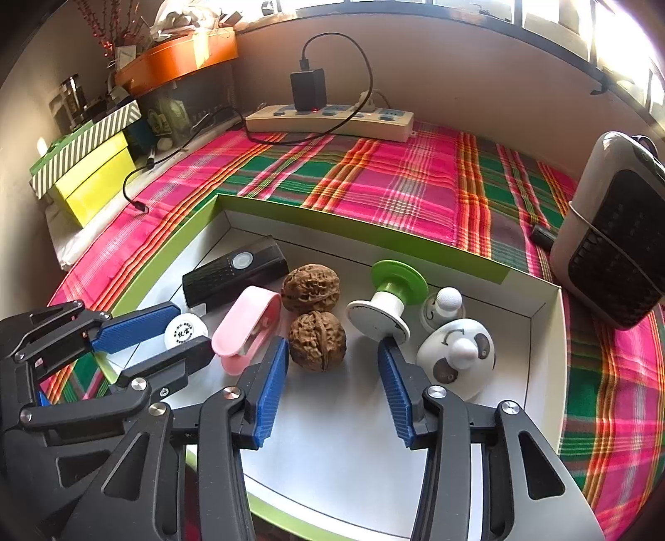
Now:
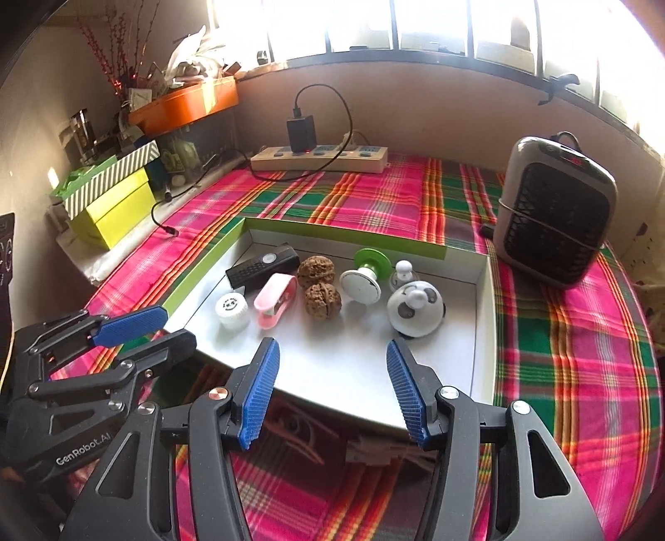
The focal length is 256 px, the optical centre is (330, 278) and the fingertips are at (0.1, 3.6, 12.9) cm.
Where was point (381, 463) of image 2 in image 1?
out of view
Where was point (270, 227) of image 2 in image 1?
[252, 209]
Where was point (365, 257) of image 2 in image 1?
[388, 274]
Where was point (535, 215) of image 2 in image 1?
[613, 237]
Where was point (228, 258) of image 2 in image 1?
[194, 251]
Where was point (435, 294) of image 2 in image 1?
[487, 343]
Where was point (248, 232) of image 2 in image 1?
[223, 213]
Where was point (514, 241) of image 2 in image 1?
[580, 264]
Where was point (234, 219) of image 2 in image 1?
[212, 194]
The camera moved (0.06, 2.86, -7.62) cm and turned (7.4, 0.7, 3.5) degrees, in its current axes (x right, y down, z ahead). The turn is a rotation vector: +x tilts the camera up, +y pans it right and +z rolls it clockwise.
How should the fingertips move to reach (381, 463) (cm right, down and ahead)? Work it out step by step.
In image 1: out of view, so can't triangulate
Estimated depth ≈ 11.6 cm
Right of the camera ≈ 2.9 cm
Down from the camera ≈ 10.5 cm
From the fingertips = (right, down, depth) - fingertips = (2.9, 10.5, 11.6) - (0.1, 3.6, 12.9) = (2.8, 6.9, -1.3) cm
Is that point where the fingertips would close? no
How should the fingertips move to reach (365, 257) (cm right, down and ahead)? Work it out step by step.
In image 1: (388, 274)
Lens distortion: small
Without the rotation = (388, 274) rotated by (-7.4, -0.7, -3.5) degrees = (386, 304)
Shift in y = 304 - 257 = 47 px
Pixels from centre = 304 - 278 = 26 px
Depth = (focal length × move down - pixels from centre × move ahead) / shift = (256 × 2.86 - 26 × (-7.62)) / 47 = (732.16 - (-198.12)) / 47 = 930.28 / 47 = 19.8 cm
Right of the camera = (x - centre x) × depth / focal length = (365 - 330) × 19.8 / 256 = 2.7 cm
Down from the camera = (y - centre y) × depth / focal length = (257 - 278) × 19.8 / 256 = -1.6 cm
From the fingertips = (right, down, depth) - fingertips = (2.7, -1.6, 19.8) - (0.1, 3.6, 12.9) = (2.6, -5.2, 6.9) cm
Is that point where the fingertips would close? no
